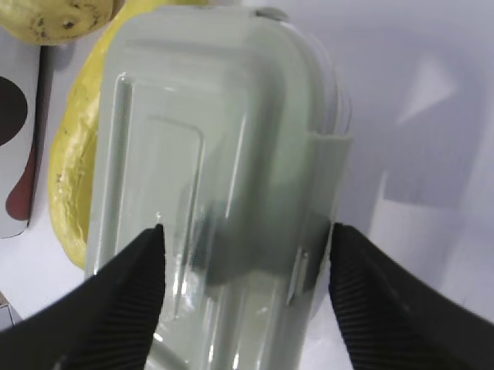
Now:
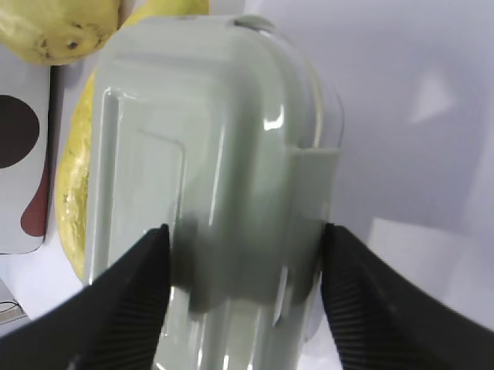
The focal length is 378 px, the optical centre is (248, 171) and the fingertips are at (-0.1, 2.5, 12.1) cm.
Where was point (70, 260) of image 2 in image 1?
[61, 242]
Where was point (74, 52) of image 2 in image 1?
[69, 32]
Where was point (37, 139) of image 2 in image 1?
[25, 120]
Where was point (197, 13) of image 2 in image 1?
[202, 4]
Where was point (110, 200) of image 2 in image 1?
[120, 183]
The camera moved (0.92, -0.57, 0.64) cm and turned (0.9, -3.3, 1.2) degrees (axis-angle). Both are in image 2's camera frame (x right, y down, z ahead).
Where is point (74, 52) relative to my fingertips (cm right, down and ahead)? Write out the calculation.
In image 1: (69, 32)
Lens distortion: small
Corrected for the turn = (69, 32) rotated by (-0.9, 3.3, -1.2) degrees = (93, 46)
Shift in x = 93 - 74 = 19 px
Pixels from centre = 93 - 248 = -155 px
Depth = (focal length * move right - pixels from centre * move ahead) / shift = (378 * 0.92 - (-155) * 0.64) / 19 = (347.76 - (-99.2)) / 19 = 446.96 / 19 = 23.5 cm
Right of the camera ≈ -10.7 cm
Down from the camera ≈ -7.3 cm
From the fingertips = (right, down, depth) - fingertips = (-10.7, -7.3, 23.5) - (-0.1, 2.5, 12.1) = (-10.6, -9.8, 11.4) cm
Is that point where the fingertips would close? no
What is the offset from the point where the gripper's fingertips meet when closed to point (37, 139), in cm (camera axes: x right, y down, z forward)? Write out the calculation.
In image 1: (25, 120)
Lens distortion: small
Corrected for the turn = (25, 120) rotated by (-0.9, 3.3, -1.2) degrees = (53, 132)
Shift in x = 53 - 37 = 16 px
Pixels from centre = 53 - 248 = -195 px
Depth = (focal length * move right - pixels from centre * move ahead) / shift = (378 * 0.92 - (-195) * 0.64) / 16 = (347.76 - (-124.8)) / 16 = 472.56 / 16 = 29.5 cm
Right of the camera = (x - centre x) * depth / focal length = (37 - 248) * 29.5 / 378 = -16.5 cm
Down from the camera = (y - centre y) * depth / focal length = (139 - 171) * 29.5 / 378 = -2.5 cm
From the fingertips = (right, down, depth) - fingertips = (-16.5, -2.5, 29.5) - (-0.1, 2.5, 12.1) = (-16.4, -5.0, 17.4) cm
Is that point where the fingertips would close? no
